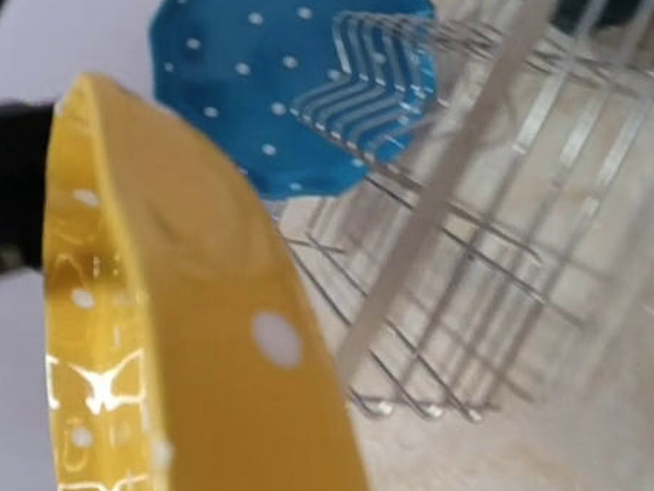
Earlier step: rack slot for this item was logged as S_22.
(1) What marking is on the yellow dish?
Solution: white polka dots
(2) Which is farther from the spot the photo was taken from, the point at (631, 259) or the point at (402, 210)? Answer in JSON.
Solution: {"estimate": "point at (402, 210)"}
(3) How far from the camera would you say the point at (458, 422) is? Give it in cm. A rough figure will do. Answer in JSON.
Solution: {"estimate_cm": 37}
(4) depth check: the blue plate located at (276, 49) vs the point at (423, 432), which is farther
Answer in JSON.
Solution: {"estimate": "blue plate located at (276, 49)"}
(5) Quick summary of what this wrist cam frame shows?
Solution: A shiny yellow dish close to the camera, with a blue dish and a metal wire rack behind it on a beige surface.
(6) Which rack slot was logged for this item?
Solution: The logged rack slot was S_22.
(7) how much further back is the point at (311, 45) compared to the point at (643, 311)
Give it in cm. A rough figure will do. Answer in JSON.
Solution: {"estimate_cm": 20}
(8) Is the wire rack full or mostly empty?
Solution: mostly empty
